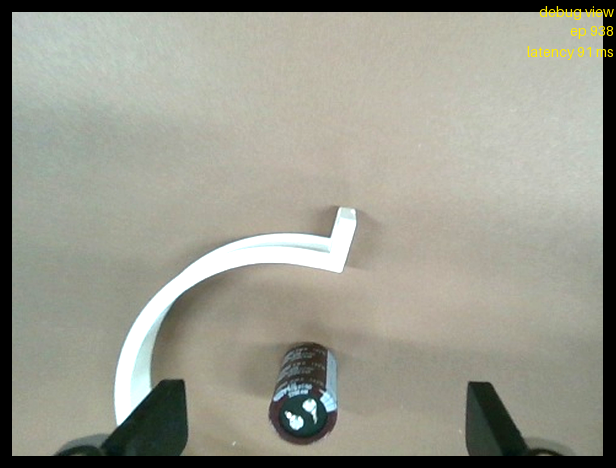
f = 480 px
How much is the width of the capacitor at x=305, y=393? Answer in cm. 2.7
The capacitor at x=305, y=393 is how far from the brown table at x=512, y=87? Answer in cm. 16.9
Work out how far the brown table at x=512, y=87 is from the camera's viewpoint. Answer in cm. 22.6
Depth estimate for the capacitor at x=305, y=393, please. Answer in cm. 19.9
